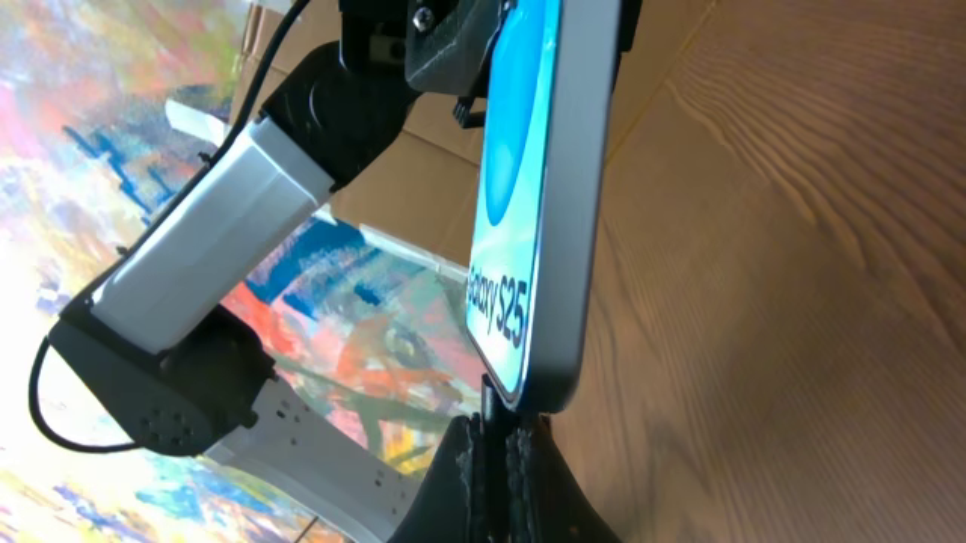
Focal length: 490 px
need to line up on the phone, how much each way
A) right: 10 mm, down: 49 mm
B) right: 10 mm, up: 49 mm
B
